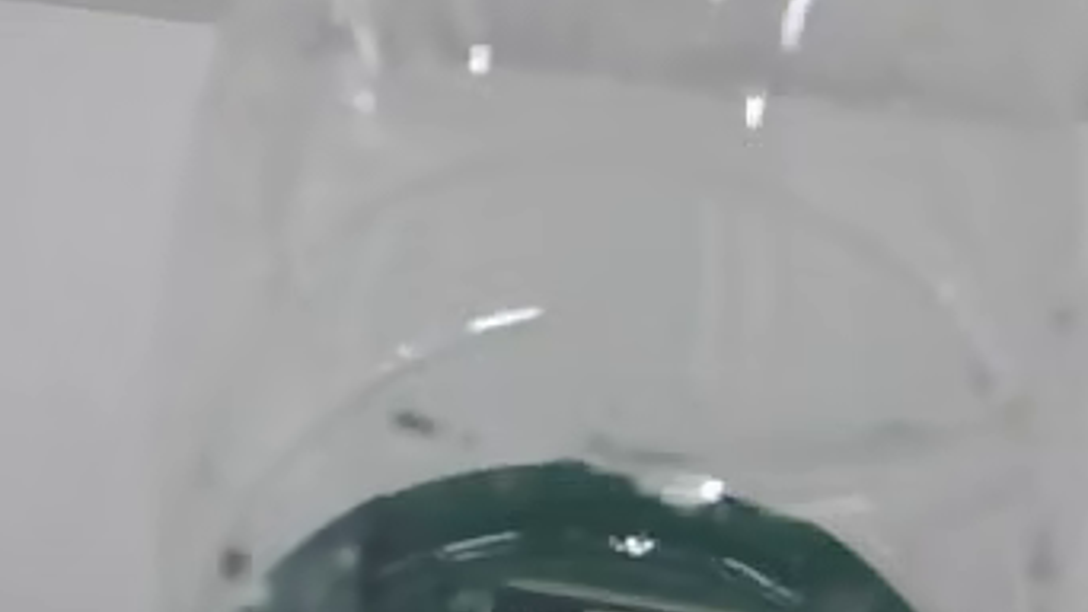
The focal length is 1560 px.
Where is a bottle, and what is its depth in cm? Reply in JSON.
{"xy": [649, 78], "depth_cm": 40.1}
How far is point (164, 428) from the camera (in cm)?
27.5
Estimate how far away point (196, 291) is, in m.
0.311
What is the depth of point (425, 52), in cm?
40.5
